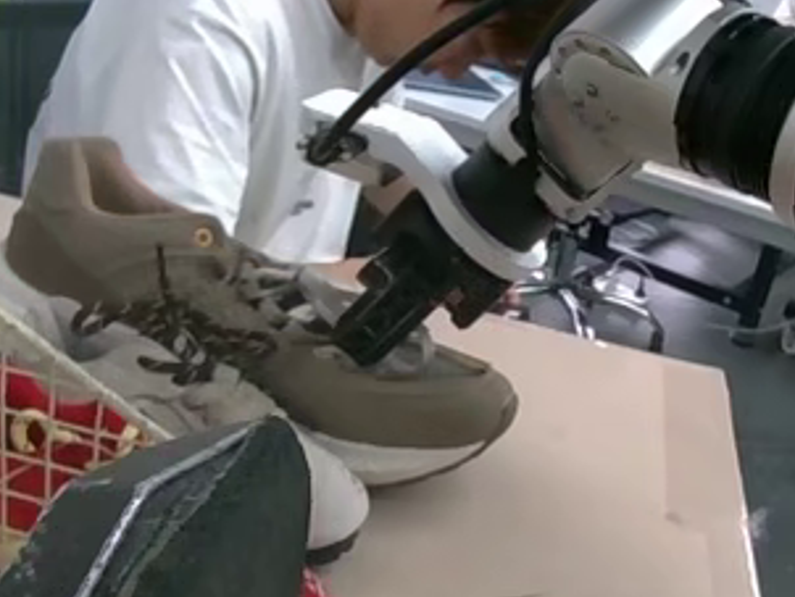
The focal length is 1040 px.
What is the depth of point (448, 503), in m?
0.46
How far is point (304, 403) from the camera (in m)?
0.43
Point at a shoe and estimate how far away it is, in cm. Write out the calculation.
Position in the image: (153, 266)
Endpoints: (26, 195), (469, 459)
Span in the image = √((469 − 26)² + (459 − 195)²) = 516 px
Physical span ≈ 22.4 cm
Depth = focal length × physical span / span in the image = 1040 × 22.4 / 516 = 45.1 cm
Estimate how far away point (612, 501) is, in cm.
49.8
